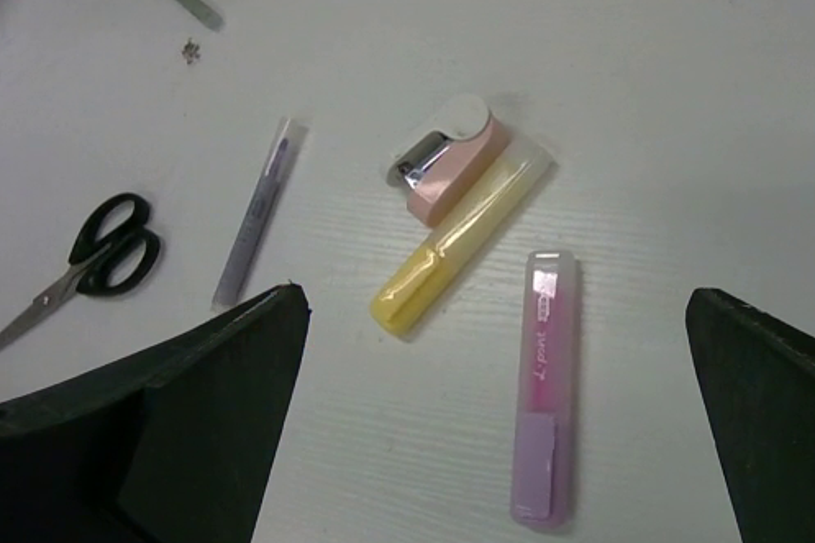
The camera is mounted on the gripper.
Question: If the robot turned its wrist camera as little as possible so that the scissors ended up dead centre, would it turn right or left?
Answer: left

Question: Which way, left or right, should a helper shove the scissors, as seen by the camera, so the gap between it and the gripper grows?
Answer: left

